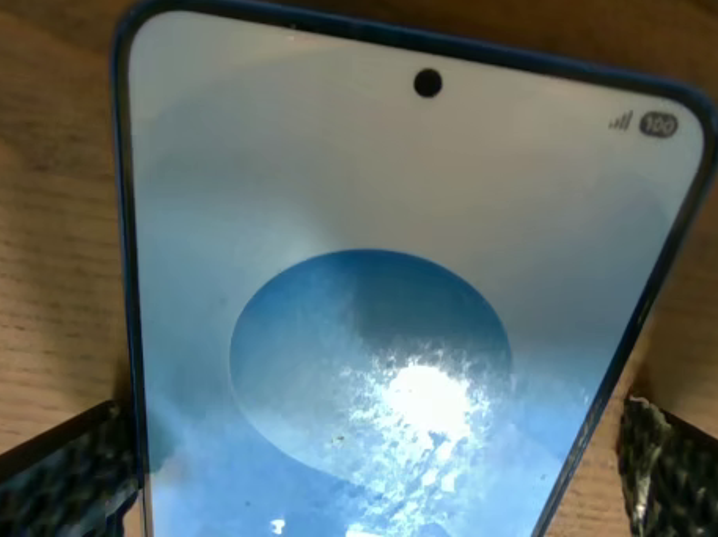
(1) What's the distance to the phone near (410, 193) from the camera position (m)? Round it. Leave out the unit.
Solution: 0.07
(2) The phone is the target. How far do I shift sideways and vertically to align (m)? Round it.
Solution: 0.00 right; 0.05 up
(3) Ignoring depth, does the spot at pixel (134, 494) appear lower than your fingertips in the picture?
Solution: yes
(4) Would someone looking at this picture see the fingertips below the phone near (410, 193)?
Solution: yes
